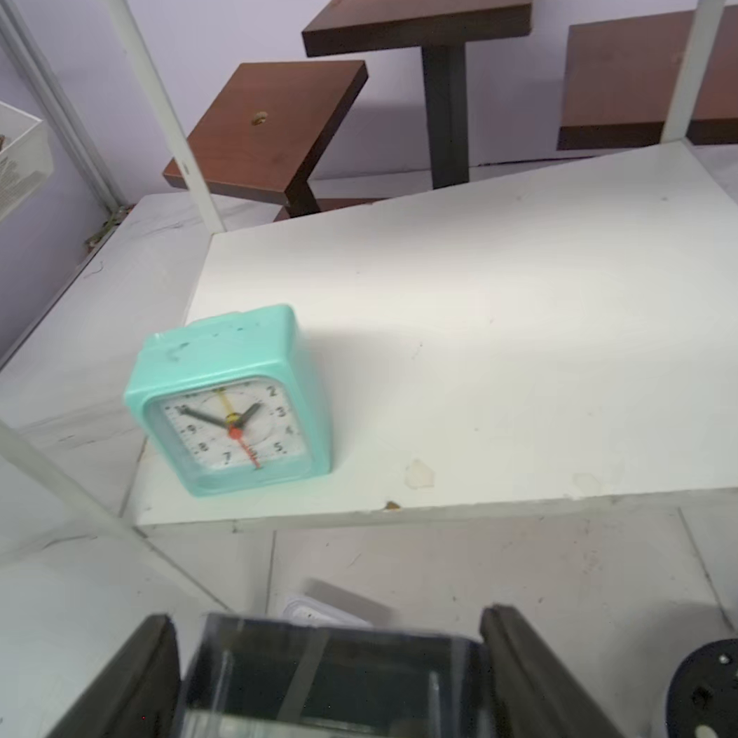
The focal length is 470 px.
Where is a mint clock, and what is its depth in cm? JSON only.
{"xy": [223, 397], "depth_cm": 17.0}
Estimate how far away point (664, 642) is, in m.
0.26
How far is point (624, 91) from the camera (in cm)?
30.9
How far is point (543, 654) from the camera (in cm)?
7.3
